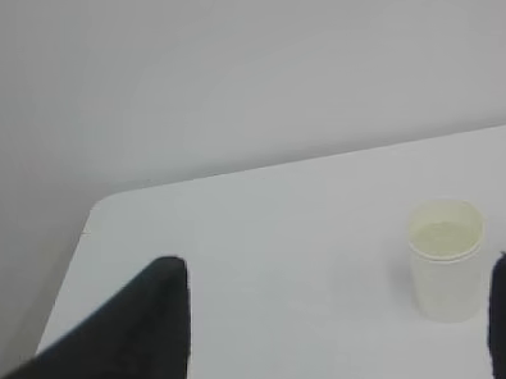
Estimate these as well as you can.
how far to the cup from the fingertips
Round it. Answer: The cup sits 44 cm from the gripper's fingertips.
